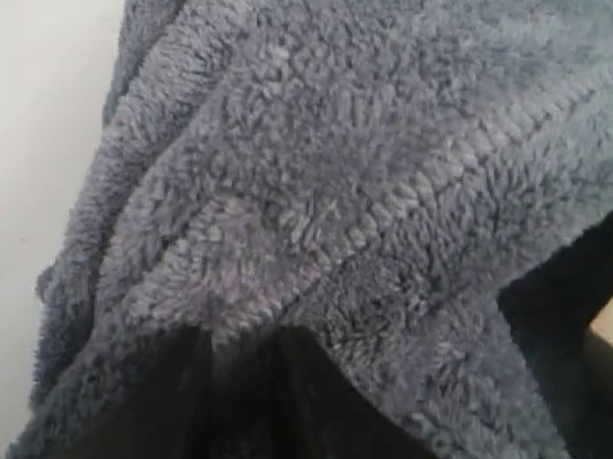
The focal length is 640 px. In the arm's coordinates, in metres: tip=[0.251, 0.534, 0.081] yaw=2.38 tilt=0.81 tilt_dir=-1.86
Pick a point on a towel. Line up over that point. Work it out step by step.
Towel: pixel (411, 189)
Going straight down, the gripper lands at: (243, 407)
Offset right in the picture: about 0.034 m
Offset up in the picture: about 0.038 m
Picture right, in the arm's axes = (cos(yaw), sin(yaw)) = (cos(2.38), sin(2.38)) = (-0.724, 0.690)
Picture up, in the arm's axes = (-sin(yaw), cos(yaw)) = (-0.690, -0.724)
Move = offset right * picture right + offset up * picture up = 0.034 * (-0.724, 0.690) + 0.038 * (-0.690, -0.724) = (-0.051, -0.004) m
New position = tip + move = (0.251, 0.534) + (-0.051, -0.004) = (0.200, 0.530) m
Distance to move = sqrt((-0.051)^2 + (-0.004)^2) = 0.051 m
Lined up before the move (within 0.02 m)? 0.051 >= 0.02, so no
